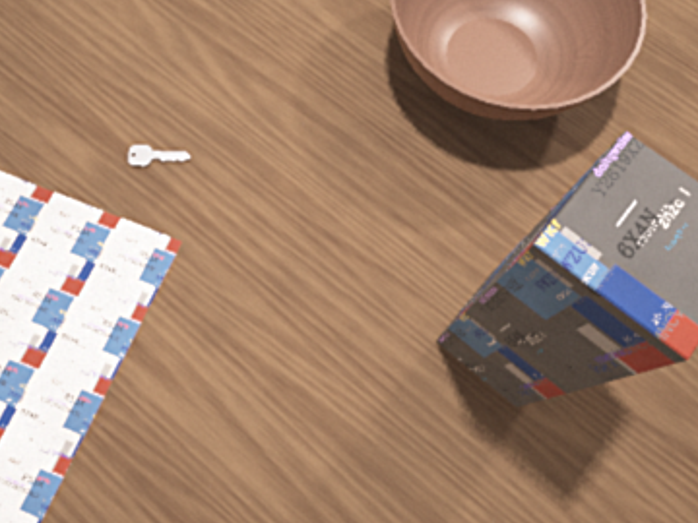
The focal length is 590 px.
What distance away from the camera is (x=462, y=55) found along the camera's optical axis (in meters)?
0.530

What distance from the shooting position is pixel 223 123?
0.500 m

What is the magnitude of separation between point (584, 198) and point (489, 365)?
0.579 feet

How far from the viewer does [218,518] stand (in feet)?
1.312

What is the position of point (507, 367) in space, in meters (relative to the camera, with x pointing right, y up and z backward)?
(0.102, -0.069, -0.386)

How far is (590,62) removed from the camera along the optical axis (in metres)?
0.504

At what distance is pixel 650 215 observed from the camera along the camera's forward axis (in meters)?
0.259

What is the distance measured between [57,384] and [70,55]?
0.284 metres

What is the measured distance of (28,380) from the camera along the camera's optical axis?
1.384 feet

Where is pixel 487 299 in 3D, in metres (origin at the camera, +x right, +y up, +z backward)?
(0.076, -0.021, -0.326)

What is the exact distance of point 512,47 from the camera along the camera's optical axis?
1.758 ft

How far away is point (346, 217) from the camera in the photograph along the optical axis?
1.569 feet
